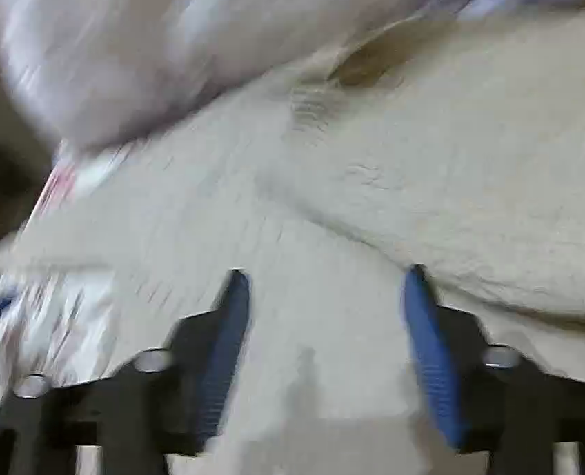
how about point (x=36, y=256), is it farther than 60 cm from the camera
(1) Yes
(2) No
2
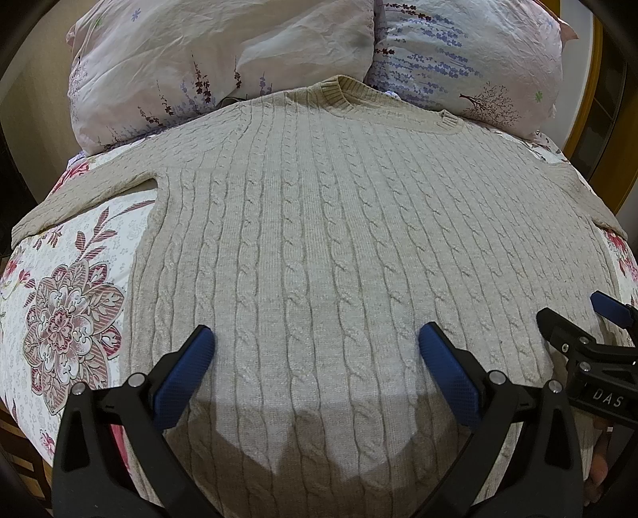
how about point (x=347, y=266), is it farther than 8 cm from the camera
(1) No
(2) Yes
2
